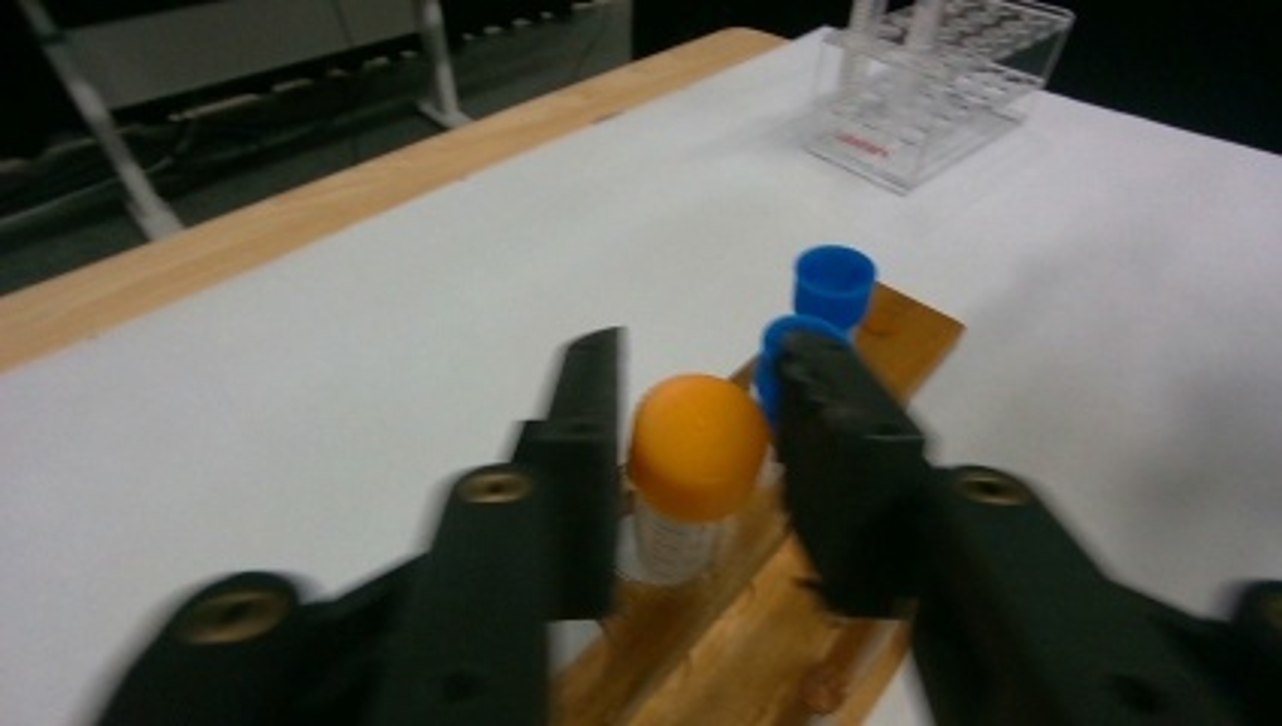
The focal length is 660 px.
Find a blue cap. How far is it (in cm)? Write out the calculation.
Pixel: (836, 282)
Opposite edges: (796, 272), (868, 296)
Apparent span = sqrt((868 - 796)**2 + (296 - 272)**2) = 76 px
Actual span ~ 1.5 cm
Distance from the camera = focal length * actual span / apparent span = 660 * 1.5 / 76 = 13.0 cm
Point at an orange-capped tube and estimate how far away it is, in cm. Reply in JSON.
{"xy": [699, 431], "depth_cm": 8.9}
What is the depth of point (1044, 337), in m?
0.301
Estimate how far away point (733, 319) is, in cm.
30.7
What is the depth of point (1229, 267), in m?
0.342
